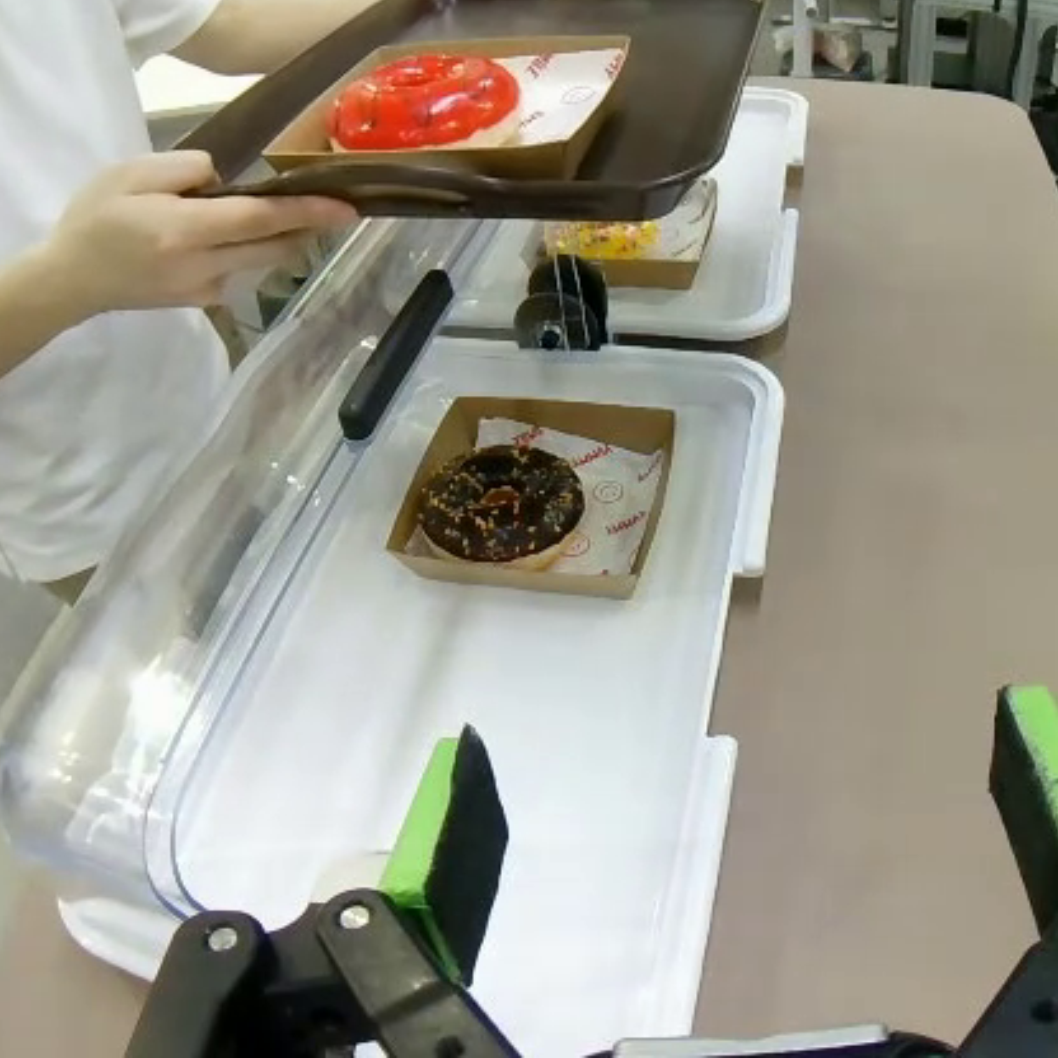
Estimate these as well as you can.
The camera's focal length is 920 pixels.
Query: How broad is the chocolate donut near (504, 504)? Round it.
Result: Close to 9 cm.
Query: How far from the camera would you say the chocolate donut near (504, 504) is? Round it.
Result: Approximately 51 cm.
